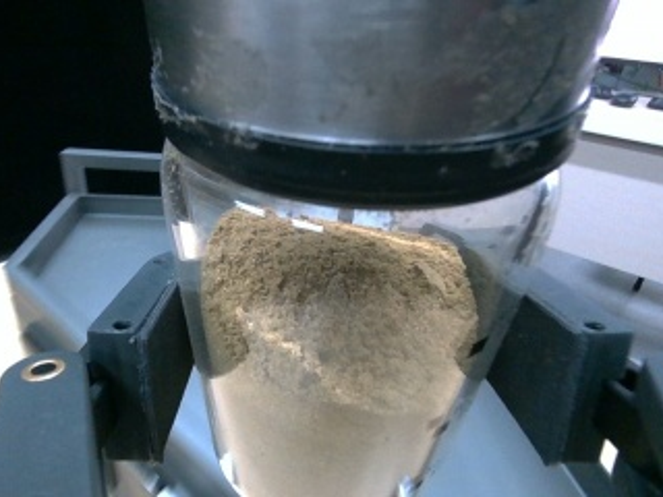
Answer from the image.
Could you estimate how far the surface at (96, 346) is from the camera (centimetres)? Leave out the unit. 6.7
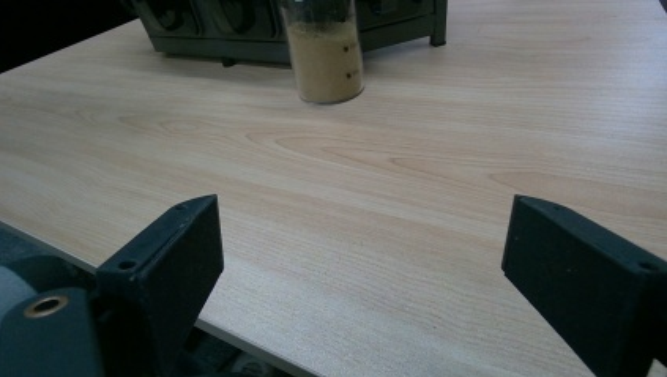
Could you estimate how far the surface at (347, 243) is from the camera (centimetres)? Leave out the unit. 12.4
